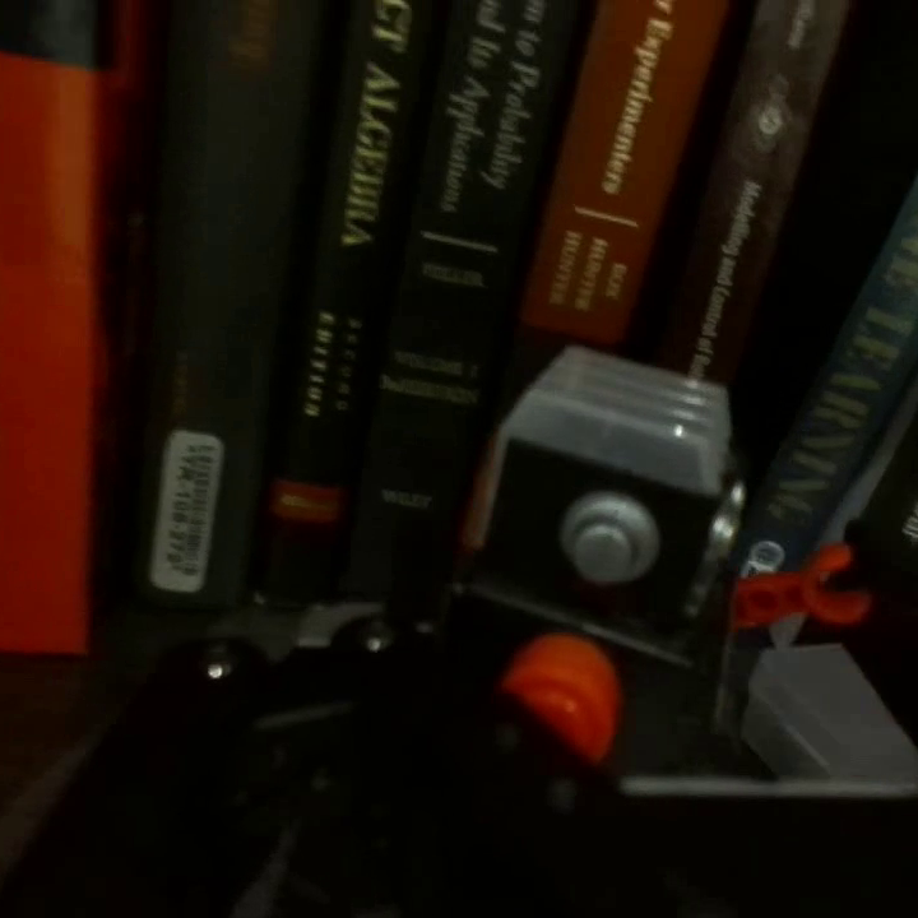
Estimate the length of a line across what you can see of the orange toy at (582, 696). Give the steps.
Actual span: about 1.5 cm
Edge pixels: (523, 646), (617, 726)
Apparent span = sqrt((617 - 523)^2 + (726 - 646)^2) = 123 px
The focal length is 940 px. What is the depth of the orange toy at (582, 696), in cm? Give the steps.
Distance = focal length * actual span / apparent span = 940 * 1.5 / 123 = 11.5 cm
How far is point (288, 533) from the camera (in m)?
0.248
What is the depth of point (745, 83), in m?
0.230
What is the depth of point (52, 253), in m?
0.186
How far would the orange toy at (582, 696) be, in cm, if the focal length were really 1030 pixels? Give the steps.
Distance = focal length * actual span / apparent span = 1030 * 1.5 / 123 = 12.6 cm
